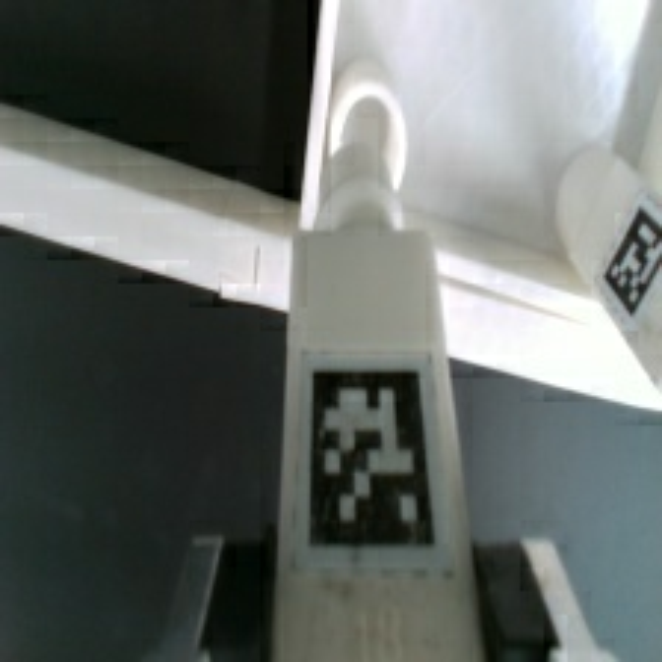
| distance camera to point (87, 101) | 8 inches |
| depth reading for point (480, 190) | 9 inches |
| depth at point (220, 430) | 10 inches |
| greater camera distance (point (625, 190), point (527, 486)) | point (527, 486) |
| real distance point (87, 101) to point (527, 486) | 10 inches |
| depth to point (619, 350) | 9 inches |
